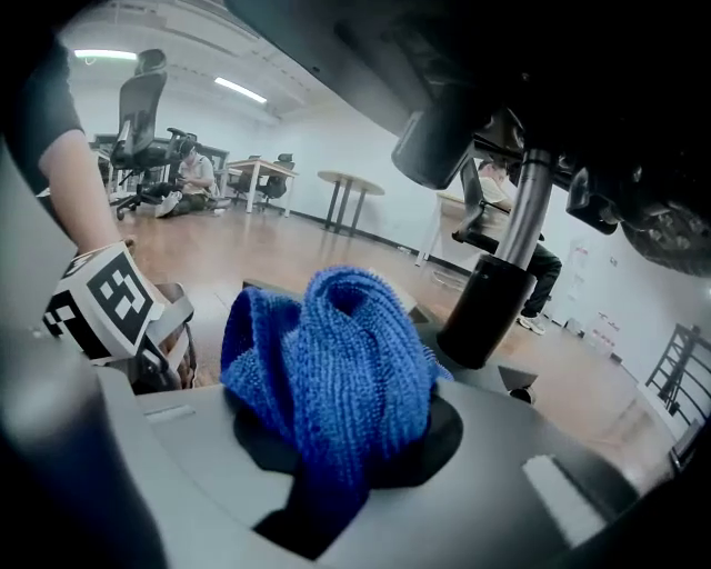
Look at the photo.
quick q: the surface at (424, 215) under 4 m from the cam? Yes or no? yes
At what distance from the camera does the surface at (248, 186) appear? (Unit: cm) 254.7 cm
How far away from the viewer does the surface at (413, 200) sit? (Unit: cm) 233.5 cm
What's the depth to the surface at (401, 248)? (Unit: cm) 245.2 cm
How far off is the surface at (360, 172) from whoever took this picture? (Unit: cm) 250.2 cm
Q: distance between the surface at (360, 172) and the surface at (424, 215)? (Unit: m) 1.258 m
